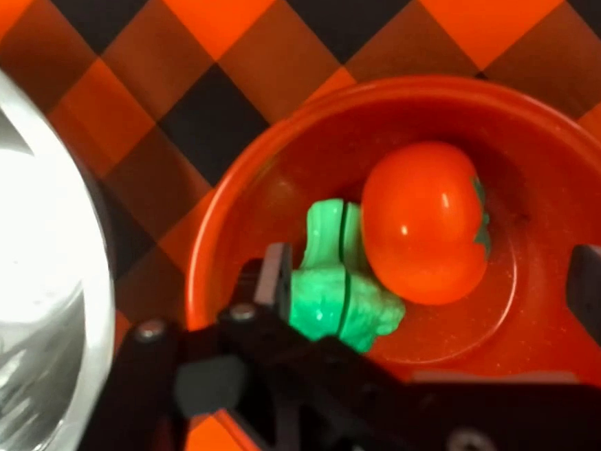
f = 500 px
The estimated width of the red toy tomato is 43 mm.
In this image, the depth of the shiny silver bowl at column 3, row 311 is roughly 248 mm.
